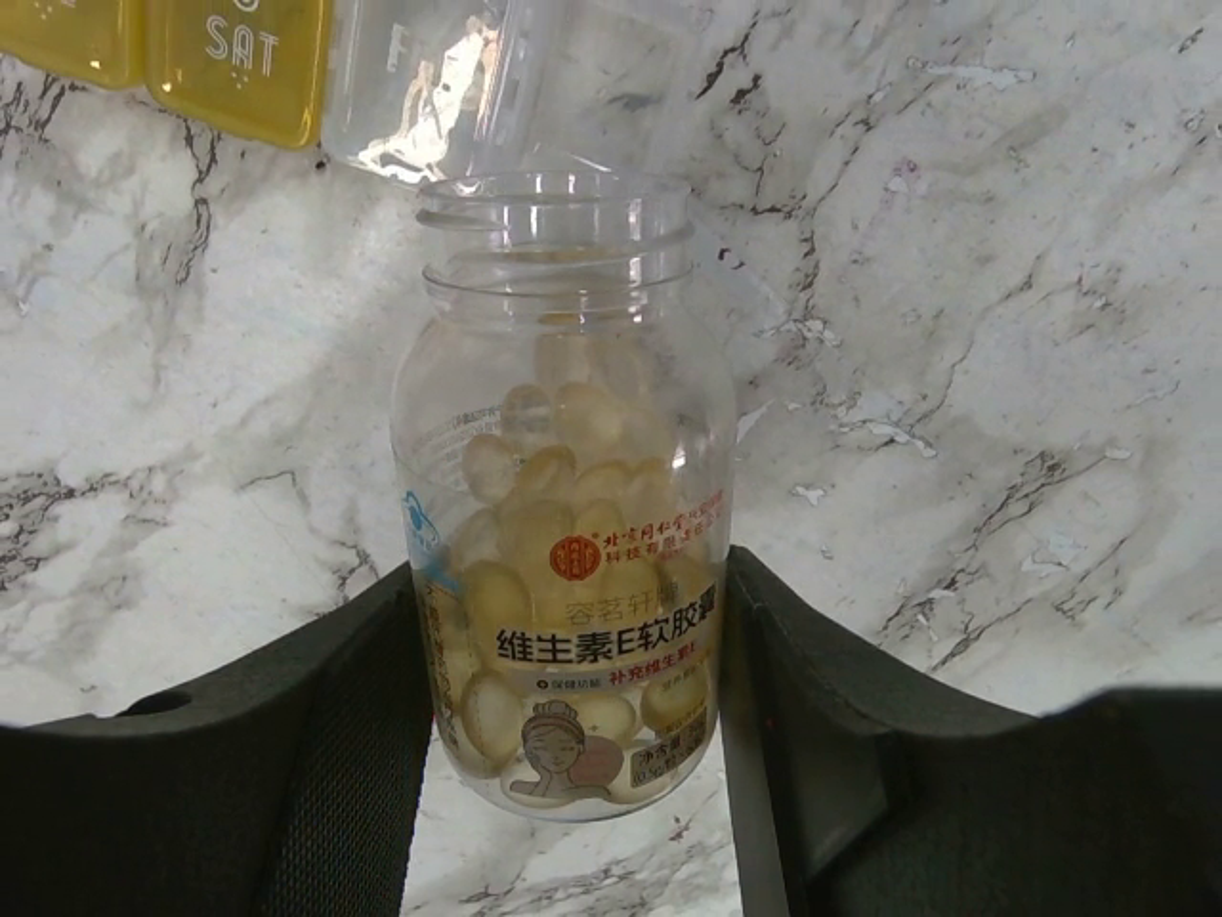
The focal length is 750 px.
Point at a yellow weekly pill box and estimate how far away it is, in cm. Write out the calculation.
Location: (239, 65)
Edges: (146, 73), (323, 73)
Apparent size = 323 - 146 = 177 px
Physical size ≈ 2.9 cm
Depth = focal length × physical size / apparent size = 750 × 2.9 / 177 = 12.3 cm
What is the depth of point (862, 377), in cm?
17.0
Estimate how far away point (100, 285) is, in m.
0.17
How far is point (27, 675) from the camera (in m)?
0.23
